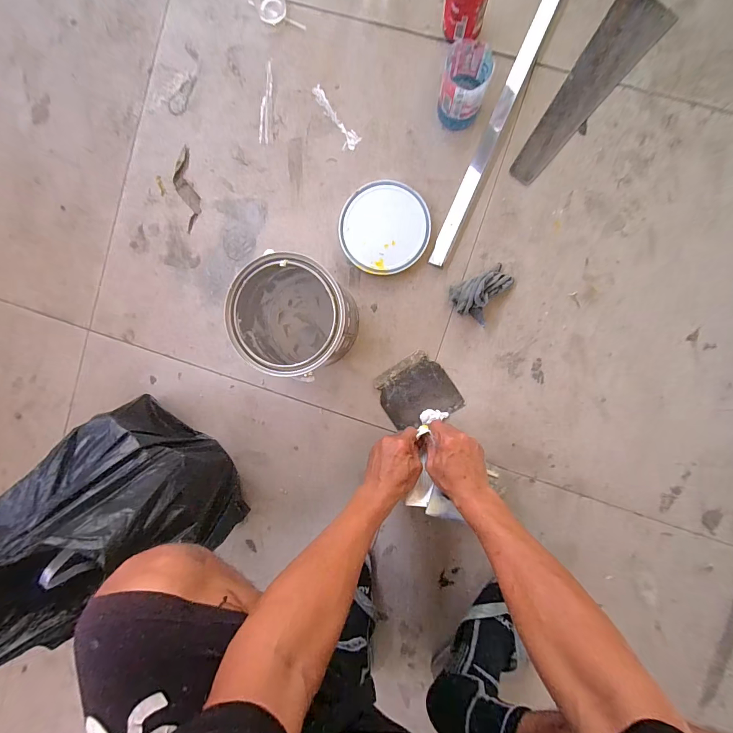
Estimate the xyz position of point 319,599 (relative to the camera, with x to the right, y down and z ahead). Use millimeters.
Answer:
(-44, 220, 330)

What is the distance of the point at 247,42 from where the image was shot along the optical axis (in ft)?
1.784

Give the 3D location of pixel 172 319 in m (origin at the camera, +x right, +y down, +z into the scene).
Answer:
(-0.329, -0.081, 0.592)

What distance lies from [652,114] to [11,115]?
1010 millimetres

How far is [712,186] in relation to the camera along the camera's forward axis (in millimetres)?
493

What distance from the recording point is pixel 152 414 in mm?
556

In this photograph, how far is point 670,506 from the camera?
20.99 inches

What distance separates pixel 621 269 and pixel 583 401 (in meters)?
0.204

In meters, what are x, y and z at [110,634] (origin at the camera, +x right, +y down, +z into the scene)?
(-0.200, 0.210, 0.273)

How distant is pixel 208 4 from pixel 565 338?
30.07 inches

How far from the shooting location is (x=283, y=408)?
589 mm

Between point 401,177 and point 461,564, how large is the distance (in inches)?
24.73

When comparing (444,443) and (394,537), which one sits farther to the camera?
(394,537)

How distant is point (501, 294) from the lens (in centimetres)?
53.4

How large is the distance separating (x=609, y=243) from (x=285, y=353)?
523mm

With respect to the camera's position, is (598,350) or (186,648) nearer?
(186,648)

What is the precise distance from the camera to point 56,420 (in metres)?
0.623

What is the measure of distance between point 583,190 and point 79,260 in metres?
0.820

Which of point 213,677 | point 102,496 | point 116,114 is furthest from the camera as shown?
point 116,114

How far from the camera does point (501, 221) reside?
53.2 cm

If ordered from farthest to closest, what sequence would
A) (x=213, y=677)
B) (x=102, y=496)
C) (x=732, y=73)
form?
1. (x=732, y=73)
2. (x=102, y=496)
3. (x=213, y=677)

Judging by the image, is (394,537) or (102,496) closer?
(102,496)

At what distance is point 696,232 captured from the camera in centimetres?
50.0
